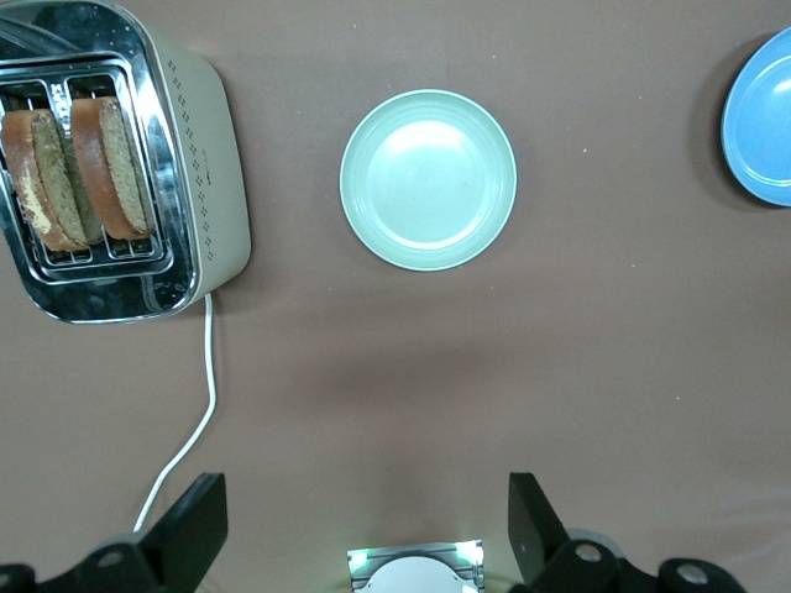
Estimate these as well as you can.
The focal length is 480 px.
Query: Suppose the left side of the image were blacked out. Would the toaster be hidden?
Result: yes
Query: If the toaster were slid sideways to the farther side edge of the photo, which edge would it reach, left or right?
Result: right
